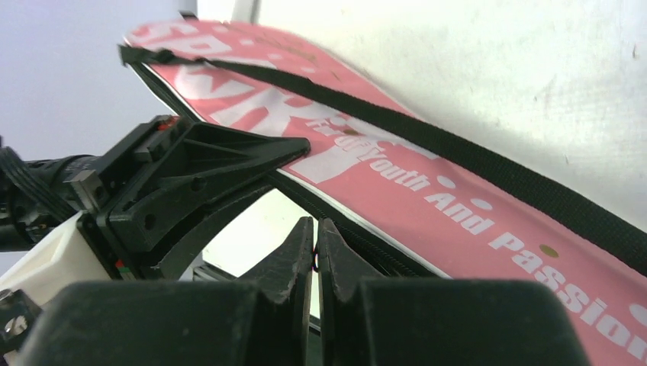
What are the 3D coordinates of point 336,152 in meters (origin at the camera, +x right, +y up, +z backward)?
(0.010, 0.021, -0.227)

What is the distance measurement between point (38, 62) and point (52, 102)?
0.074 m

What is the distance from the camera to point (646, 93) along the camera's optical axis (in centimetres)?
23.1

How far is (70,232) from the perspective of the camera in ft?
0.463

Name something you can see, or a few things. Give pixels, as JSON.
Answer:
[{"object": "black strap", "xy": [473, 164]}]

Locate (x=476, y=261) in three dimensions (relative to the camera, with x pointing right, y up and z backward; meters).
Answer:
(0.079, -0.040, -0.168)

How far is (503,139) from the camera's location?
0.987 feet

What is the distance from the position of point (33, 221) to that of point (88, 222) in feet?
0.193

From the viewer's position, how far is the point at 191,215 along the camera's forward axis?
0.185m

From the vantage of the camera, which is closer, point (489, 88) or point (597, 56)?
point (597, 56)

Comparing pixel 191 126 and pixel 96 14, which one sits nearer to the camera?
pixel 191 126

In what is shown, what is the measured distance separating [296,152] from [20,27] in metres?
0.708

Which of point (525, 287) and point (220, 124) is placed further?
point (220, 124)

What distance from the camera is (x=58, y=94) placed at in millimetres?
644

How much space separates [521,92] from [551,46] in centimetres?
4.1

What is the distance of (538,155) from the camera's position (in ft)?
0.919

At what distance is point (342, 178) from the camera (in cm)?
20.6

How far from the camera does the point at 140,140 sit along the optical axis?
0.613 ft
